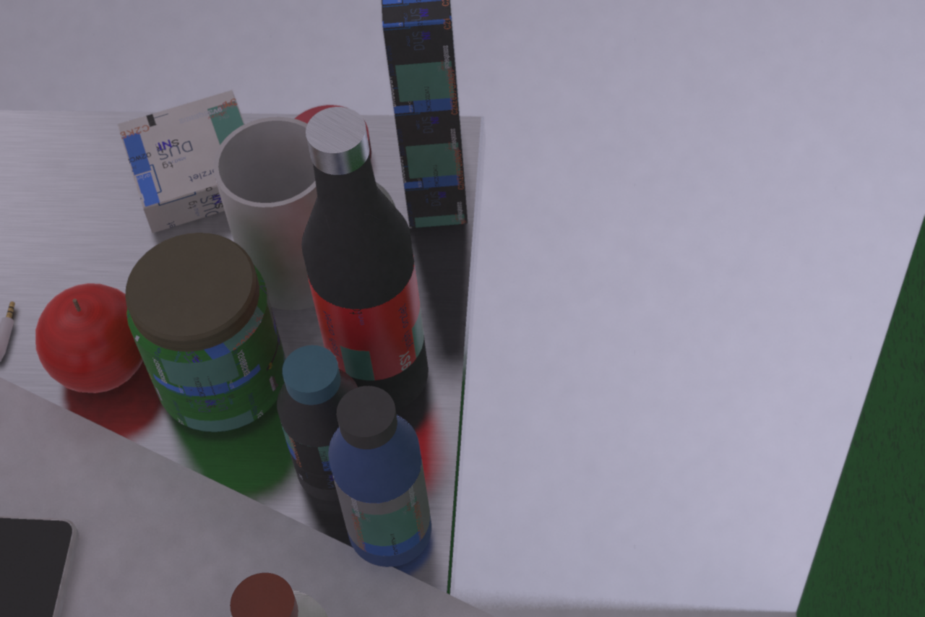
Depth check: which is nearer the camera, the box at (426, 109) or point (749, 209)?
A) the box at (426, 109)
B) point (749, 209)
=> A
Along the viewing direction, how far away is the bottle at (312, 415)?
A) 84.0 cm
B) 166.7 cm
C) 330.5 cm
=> A
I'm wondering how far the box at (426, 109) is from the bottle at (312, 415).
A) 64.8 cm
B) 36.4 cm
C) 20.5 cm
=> C
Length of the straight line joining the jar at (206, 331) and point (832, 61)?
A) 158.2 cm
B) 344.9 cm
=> A
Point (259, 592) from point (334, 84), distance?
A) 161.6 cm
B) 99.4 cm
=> A
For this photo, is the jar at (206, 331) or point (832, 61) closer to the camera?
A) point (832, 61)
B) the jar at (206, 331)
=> B
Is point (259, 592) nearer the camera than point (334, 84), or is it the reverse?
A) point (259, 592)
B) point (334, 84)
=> A
